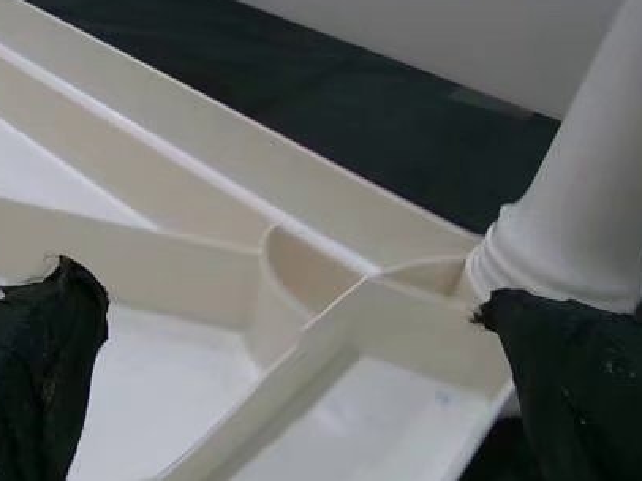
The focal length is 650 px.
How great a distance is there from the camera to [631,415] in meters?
0.073

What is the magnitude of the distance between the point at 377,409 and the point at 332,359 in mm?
20

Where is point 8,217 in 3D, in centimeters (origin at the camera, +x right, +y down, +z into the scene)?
(-9.9, -0.7, 19.5)

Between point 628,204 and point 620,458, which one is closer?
point 620,458

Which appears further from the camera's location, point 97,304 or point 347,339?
point 347,339

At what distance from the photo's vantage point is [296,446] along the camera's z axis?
17.6cm

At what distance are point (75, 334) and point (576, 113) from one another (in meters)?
0.157

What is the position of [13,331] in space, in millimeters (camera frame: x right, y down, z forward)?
(-36, 11, 73)

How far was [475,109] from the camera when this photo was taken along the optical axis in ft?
1.563

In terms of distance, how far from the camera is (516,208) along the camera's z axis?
0.702 ft

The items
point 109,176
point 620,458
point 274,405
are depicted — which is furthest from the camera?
point 109,176

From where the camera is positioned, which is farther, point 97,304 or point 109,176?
point 109,176

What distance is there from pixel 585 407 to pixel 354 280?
0.496 feet

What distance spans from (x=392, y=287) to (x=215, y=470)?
75 millimetres

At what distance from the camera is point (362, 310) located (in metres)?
0.201

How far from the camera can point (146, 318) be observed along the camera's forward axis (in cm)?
20.9

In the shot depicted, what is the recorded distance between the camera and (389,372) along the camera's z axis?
207 millimetres

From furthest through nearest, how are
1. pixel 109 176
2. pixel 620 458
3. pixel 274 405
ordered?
pixel 109 176, pixel 274 405, pixel 620 458

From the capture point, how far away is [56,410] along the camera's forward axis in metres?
0.078

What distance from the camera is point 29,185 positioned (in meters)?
0.251

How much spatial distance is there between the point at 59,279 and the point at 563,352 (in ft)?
0.229

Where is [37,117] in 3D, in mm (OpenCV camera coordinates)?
(-130, -56, 281)

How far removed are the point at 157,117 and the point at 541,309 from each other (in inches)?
8.99
